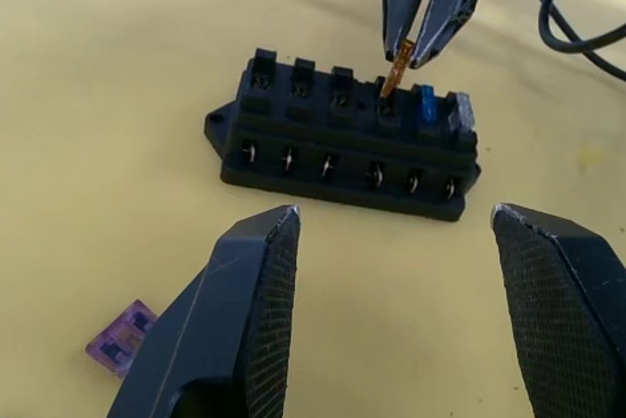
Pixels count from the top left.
How far should the jaws open to grab the black fuse box seen at column 307, row 132? Use cm. No need to be exact. Return JSON.
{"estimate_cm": 5}

Can u tell how long the black fuse box seen at column 307, row 132 is
Use cm. No need to be exact. Return JSON.
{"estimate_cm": 11}

